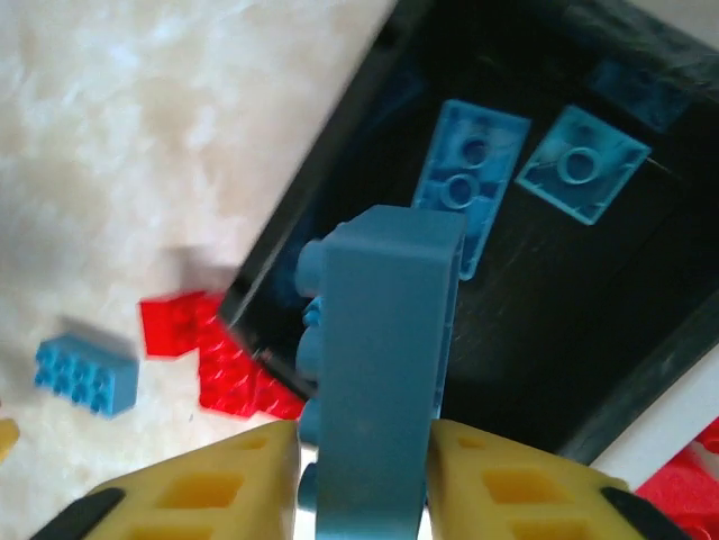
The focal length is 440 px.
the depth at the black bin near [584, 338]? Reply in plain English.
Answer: From the lens, the black bin near [584, 338] is about 175 millimeters away.
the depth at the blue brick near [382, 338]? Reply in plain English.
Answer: From the lens, the blue brick near [382, 338] is about 72 millimeters away.
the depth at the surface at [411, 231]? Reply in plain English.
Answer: From the lens, the surface at [411, 231] is about 77 millimeters away.
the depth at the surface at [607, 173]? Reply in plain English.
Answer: From the lens, the surface at [607, 173] is about 159 millimeters away.
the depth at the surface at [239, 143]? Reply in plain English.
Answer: From the lens, the surface at [239, 143] is about 231 millimeters away.
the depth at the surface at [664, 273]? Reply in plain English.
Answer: From the lens, the surface at [664, 273] is about 144 millimeters away.
